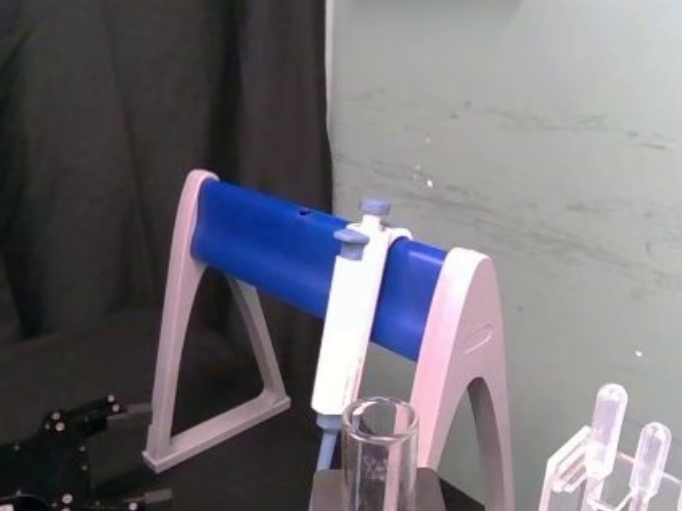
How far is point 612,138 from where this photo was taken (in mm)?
693

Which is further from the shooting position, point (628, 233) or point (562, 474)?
point (628, 233)

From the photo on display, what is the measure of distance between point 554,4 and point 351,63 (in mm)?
327

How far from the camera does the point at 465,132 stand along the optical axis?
0.832m

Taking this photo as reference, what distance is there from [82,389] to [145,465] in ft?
0.586

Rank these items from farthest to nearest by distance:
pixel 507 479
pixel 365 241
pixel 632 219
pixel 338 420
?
1. pixel 632 219
2. pixel 507 479
3. pixel 338 420
4. pixel 365 241

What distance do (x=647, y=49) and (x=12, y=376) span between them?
79.8 centimetres

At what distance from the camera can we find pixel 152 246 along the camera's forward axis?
0.922 meters

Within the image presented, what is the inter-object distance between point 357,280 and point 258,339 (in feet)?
0.950

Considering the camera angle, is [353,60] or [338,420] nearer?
[338,420]

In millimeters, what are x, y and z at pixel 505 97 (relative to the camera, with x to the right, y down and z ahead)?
(199, -191, 774)

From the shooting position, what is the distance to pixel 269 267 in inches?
19.04

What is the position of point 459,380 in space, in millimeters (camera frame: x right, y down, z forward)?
(70, 74, 374)

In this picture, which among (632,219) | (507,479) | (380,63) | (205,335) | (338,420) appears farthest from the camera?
(380,63)

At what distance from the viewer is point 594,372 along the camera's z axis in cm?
79.0

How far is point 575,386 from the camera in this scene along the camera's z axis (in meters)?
0.816

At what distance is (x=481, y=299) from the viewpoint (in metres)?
0.368

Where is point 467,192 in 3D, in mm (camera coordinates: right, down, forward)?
(169, -84, 856)

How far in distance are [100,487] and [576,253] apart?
0.581 m

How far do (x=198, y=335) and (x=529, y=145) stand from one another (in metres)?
0.486

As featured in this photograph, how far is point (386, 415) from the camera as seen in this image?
0.468 ft

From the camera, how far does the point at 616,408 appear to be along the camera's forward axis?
309 millimetres

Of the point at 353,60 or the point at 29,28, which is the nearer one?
the point at 29,28
